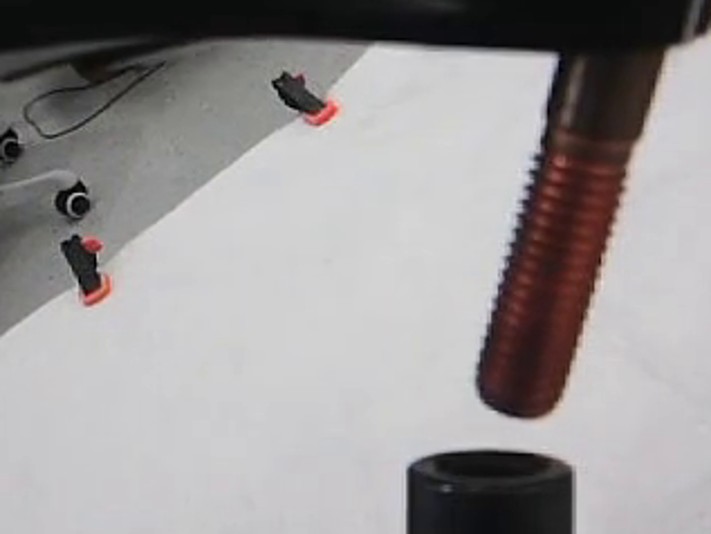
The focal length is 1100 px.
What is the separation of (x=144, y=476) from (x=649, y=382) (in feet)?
0.812

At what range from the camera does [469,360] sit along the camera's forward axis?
482 millimetres

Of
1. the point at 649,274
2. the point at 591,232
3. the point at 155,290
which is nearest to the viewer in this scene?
the point at 591,232

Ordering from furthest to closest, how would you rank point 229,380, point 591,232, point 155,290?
point 155,290 → point 229,380 → point 591,232

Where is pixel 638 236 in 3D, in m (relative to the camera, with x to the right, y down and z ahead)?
(0.126, -0.014, 0.480)

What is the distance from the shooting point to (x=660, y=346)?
43.6 cm

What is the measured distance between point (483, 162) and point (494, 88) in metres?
0.058

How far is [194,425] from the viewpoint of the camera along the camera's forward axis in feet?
1.771

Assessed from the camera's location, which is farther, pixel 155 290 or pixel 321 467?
pixel 155 290

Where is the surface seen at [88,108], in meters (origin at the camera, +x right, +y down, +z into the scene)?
(-0.560, -0.333, 2.423)

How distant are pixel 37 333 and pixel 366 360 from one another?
0.765 ft

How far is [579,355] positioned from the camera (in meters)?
0.453

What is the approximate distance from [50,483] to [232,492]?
115 mm

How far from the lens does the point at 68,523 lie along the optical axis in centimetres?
53.8

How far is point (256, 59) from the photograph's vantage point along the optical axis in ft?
7.323

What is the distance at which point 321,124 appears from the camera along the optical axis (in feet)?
2.151

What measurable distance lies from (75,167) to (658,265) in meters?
1.954

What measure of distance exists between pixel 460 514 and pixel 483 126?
493 millimetres

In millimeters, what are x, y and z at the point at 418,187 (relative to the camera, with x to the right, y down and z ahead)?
(33, -42, 577)

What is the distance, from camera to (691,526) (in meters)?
0.380

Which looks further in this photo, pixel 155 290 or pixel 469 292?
pixel 155 290

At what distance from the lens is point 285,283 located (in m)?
0.577
